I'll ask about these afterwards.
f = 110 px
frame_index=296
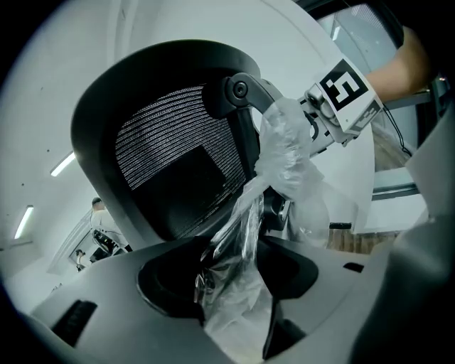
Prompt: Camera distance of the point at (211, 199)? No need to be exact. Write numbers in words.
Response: Eighty-three centimetres

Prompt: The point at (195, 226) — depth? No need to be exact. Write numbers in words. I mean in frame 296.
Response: Seventy-three centimetres

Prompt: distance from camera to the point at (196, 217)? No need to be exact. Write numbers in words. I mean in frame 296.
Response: Seventy-five centimetres

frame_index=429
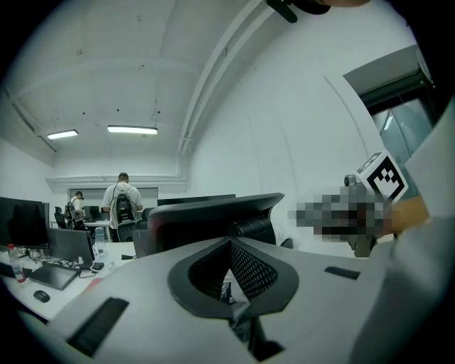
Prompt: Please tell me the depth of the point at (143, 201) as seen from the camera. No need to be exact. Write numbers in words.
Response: Three hundred seven centimetres

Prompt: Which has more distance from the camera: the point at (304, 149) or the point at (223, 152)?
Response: The point at (223, 152)

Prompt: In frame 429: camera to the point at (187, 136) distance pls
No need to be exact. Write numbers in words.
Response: Two hundred forty-nine centimetres

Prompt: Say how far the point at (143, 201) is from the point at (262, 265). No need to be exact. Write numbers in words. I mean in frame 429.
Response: Four hundred eighteen centimetres

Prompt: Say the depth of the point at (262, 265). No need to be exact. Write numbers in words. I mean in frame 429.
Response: Seven centimetres

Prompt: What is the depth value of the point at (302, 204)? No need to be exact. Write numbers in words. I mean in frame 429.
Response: Sixty-three centimetres

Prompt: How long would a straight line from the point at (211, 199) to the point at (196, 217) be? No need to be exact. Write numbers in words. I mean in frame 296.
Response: Seventeen centimetres

